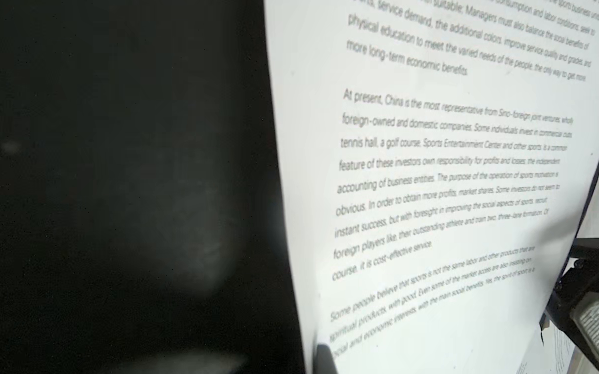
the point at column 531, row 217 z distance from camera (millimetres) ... 173
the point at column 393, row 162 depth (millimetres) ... 105
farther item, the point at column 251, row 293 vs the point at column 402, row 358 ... point at column 402, row 358
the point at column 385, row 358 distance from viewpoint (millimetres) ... 127
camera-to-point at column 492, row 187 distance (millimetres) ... 144
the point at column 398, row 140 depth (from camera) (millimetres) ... 104
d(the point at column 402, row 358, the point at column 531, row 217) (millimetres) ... 103
